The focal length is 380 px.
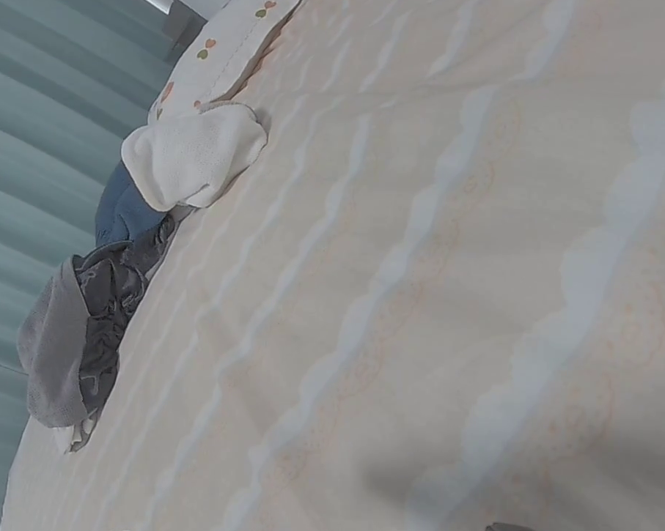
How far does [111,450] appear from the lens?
0.32 metres

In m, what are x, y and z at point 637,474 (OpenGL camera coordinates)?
(0.073, -0.044, -0.067)

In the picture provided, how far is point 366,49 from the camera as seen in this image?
12.67 inches

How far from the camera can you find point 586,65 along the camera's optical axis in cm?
14.0

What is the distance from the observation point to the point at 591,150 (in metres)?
0.12

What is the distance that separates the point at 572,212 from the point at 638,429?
6.9 cm

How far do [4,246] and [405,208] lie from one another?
5.757 ft

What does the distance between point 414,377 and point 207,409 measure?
5.93 inches

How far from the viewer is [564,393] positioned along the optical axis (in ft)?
0.30

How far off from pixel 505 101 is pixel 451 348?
0.12m

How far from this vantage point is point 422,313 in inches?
5.54

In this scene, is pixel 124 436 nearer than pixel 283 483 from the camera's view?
No

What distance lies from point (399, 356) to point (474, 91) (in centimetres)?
13.8

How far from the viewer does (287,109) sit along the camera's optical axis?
1.278ft

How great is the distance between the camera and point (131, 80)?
1362mm

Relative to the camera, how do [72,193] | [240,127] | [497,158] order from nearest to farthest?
[497,158], [240,127], [72,193]

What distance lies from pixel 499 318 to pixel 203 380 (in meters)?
0.20

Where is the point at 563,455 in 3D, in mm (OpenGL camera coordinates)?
(61, -46, -82)

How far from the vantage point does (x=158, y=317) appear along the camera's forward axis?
0.38 metres

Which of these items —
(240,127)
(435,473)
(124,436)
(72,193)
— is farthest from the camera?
(72,193)

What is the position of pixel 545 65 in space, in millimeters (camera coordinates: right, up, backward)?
(97, 95, -158)

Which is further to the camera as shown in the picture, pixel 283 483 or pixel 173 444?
pixel 173 444
